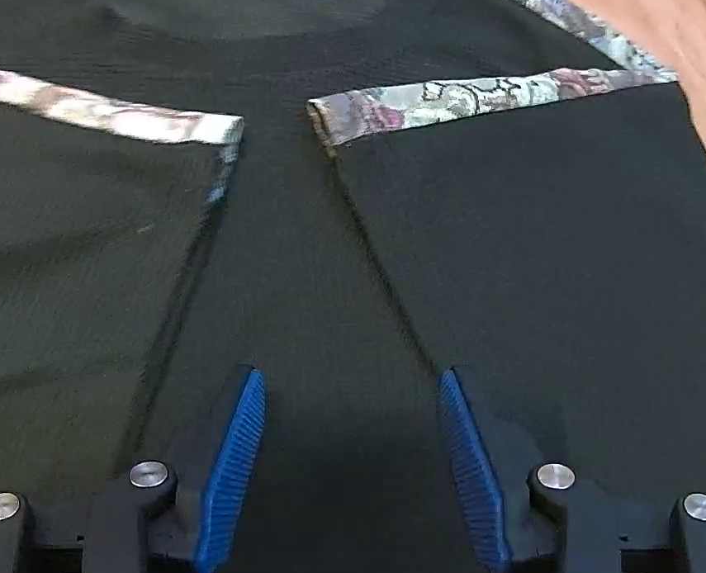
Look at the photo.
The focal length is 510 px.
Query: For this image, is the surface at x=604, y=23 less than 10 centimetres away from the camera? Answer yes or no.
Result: No
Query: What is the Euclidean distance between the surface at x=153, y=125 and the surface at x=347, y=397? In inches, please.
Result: Approximately 4.0 inches
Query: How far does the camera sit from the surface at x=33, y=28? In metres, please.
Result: Approximately 0.138 metres
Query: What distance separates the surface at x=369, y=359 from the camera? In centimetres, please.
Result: Approximately 14.4 centimetres
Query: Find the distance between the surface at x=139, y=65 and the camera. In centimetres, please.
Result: Approximately 14.9 centimetres
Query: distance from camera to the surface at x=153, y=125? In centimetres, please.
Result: Approximately 14.4 centimetres
